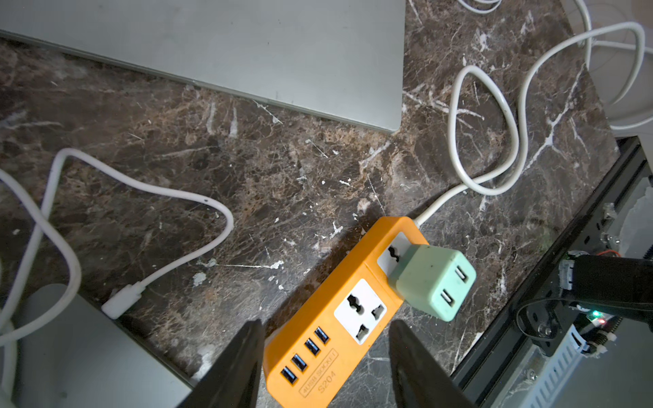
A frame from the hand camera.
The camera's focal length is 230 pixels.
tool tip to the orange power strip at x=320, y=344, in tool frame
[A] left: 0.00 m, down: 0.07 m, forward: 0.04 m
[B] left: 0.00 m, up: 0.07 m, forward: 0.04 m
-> [A]
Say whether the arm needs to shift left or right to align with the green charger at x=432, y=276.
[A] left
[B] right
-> [B]
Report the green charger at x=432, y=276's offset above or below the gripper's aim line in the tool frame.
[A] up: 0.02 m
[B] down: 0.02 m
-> [B]
